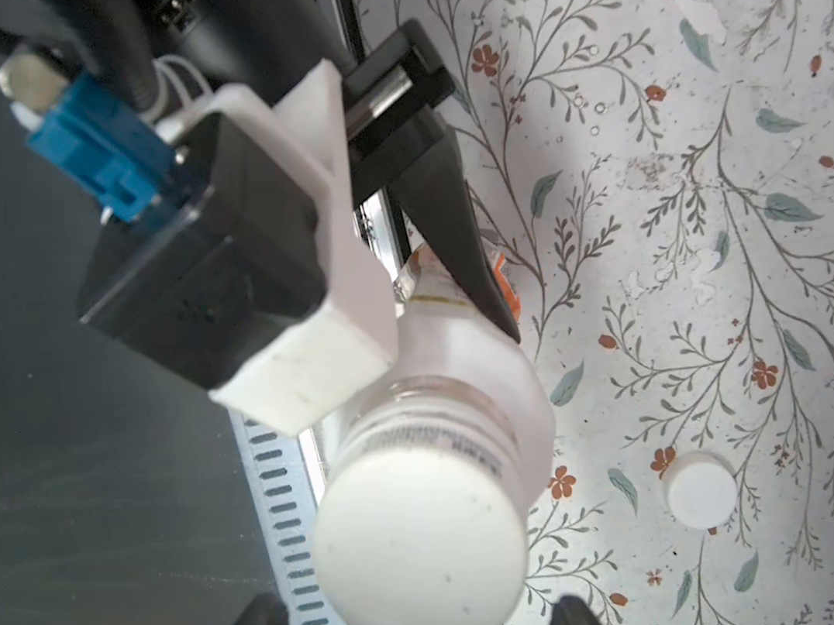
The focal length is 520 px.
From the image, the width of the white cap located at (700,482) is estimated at 0.041 metres.
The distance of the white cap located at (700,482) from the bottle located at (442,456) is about 0.281 metres.
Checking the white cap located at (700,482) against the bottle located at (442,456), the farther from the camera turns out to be the white cap.
